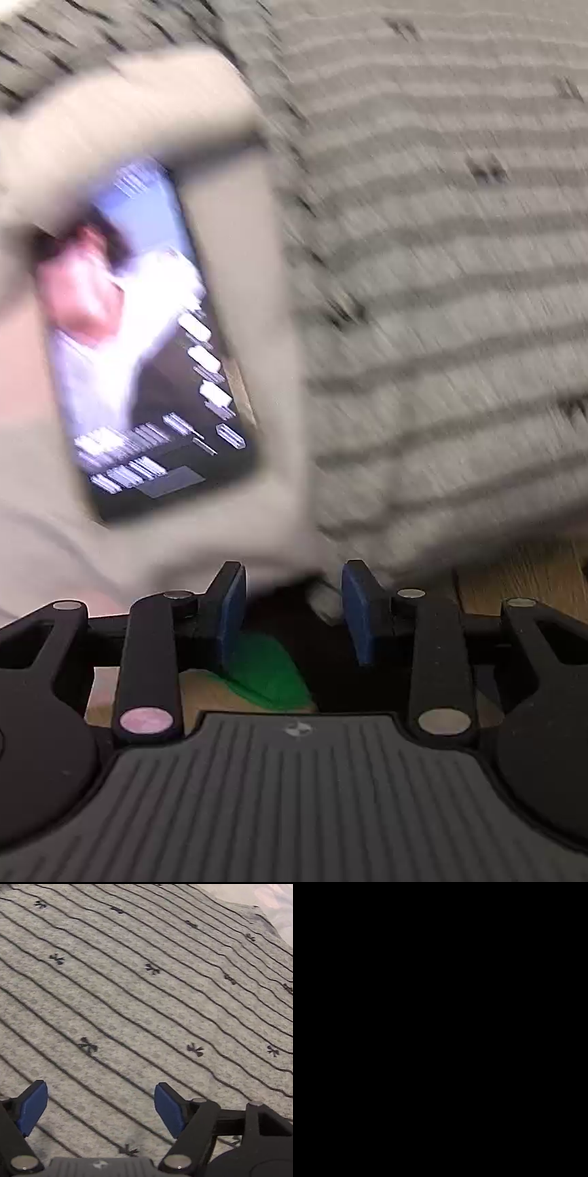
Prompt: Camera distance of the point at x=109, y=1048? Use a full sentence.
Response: Measured from the camera, the point at x=109, y=1048 is 0.245 meters away.

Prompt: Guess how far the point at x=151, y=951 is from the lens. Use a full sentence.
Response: Along the camera's viewing axis, the point at x=151, y=951 is 0.311 meters out.

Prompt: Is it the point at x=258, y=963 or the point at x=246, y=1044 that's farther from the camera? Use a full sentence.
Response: Of the two, the point at x=258, y=963 and the point at x=246, y=1044, the farther is the point at x=258, y=963.

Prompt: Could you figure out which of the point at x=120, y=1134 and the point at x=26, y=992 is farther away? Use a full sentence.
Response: Between the point at x=120, y=1134 and the point at x=26, y=992, the one lying at greater depth is the point at x=26, y=992.

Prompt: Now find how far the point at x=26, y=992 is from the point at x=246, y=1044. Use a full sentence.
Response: The direct distance between the point at x=246, y=1044 and the point at x=26, y=992 works out to 0.247 meters.

